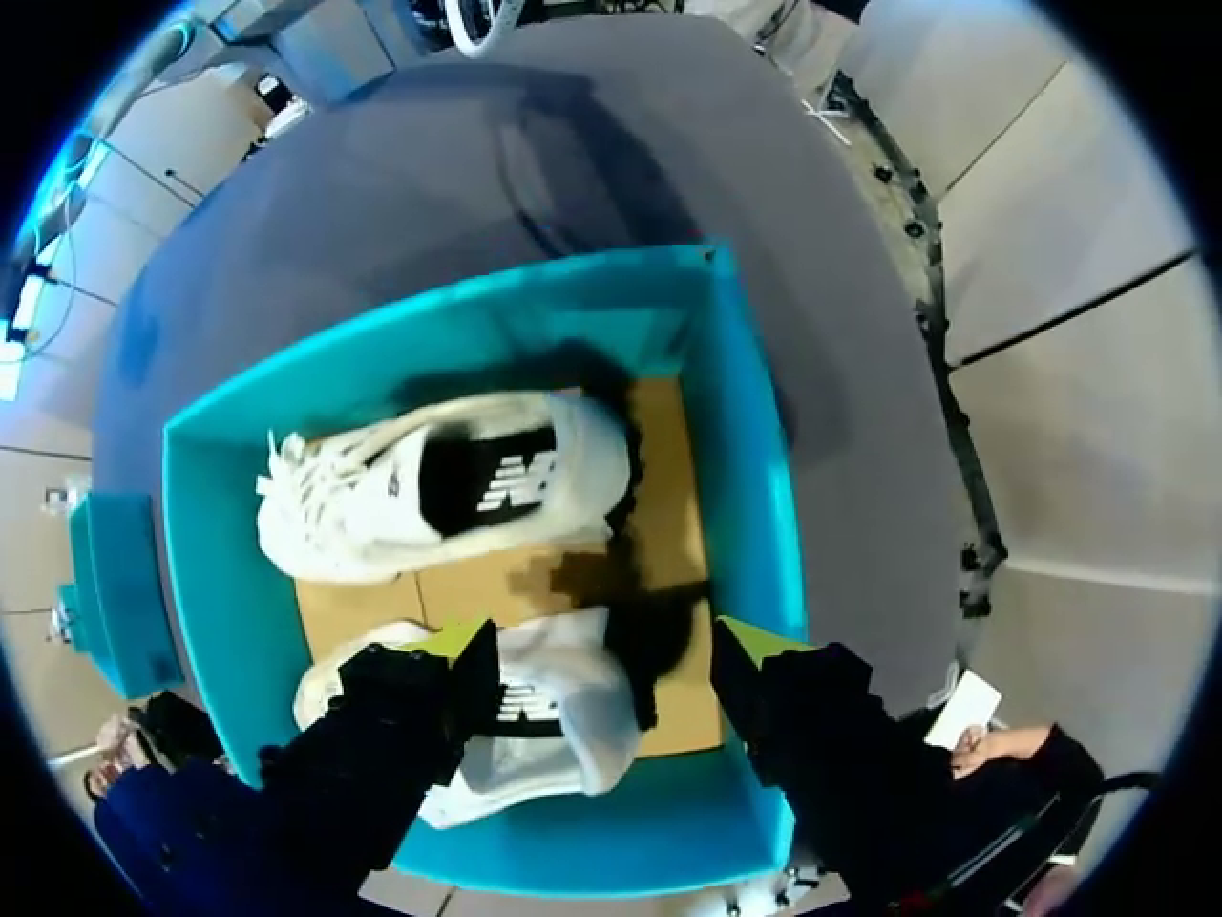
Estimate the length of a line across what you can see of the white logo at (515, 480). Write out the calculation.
Physical size ≈ 2.8 cm
Edge pixels: (513, 458), (519, 505)
Apparent size = sqrt((519 - 513)^2 + (505 - 458)^2) = 47 px
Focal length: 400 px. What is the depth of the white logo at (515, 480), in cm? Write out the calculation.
Distance from the camera = focal length * physical size / apparent size = 400 * 2.8 / 47 = 23.8 cm
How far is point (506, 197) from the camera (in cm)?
29.7
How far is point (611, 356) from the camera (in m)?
0.23
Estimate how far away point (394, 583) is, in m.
0.27
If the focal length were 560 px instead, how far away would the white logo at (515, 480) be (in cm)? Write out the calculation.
Distance from the camera = focal length * physical size / apparent size = 560 * 2.8 / 47 = 33.4 cm
